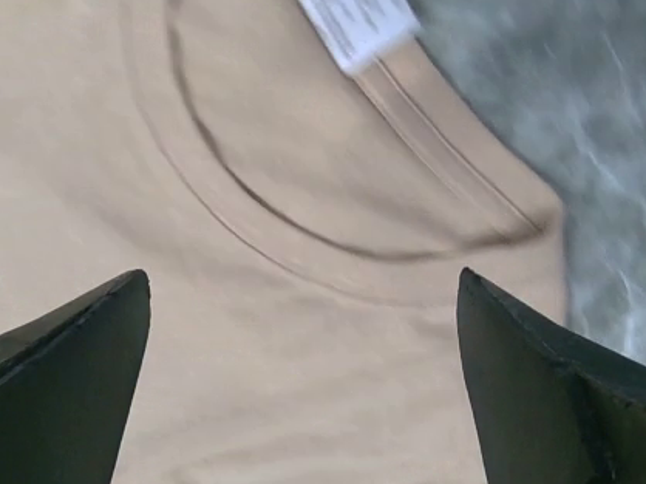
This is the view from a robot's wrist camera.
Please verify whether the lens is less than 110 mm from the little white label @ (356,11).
No.
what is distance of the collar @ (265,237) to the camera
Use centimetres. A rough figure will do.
24 cm.
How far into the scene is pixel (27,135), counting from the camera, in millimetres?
243 mm.
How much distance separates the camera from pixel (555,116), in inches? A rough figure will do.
8 in.
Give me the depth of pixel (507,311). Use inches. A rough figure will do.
4 in.
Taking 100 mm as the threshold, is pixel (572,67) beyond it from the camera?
Yes.
